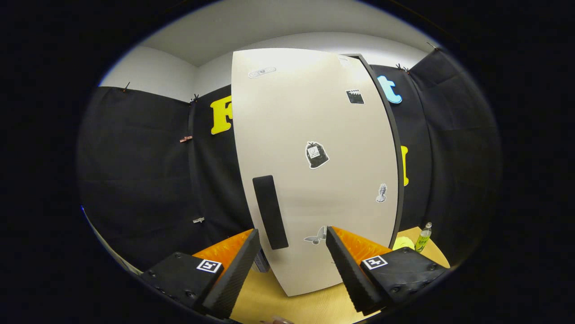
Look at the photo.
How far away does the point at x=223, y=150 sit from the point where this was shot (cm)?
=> 83.1 cm
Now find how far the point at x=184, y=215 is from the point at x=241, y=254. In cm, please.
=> 95.5 cm
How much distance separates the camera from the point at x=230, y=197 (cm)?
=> 84.8 cm
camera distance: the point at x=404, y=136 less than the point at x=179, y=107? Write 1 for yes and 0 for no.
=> 1
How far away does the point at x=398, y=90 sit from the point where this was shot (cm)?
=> 62.4 cm
